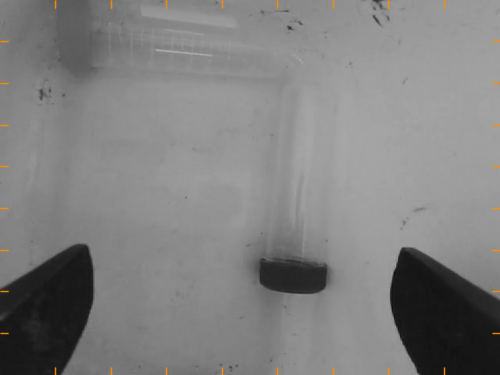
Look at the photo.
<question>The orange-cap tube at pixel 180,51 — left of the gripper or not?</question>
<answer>yes</answer>
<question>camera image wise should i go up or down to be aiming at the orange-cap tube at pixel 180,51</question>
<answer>up</answer>
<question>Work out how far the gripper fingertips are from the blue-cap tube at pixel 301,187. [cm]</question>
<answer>9.9 cm</answer>
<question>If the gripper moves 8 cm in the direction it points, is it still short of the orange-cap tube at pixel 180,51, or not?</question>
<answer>yes</answer>
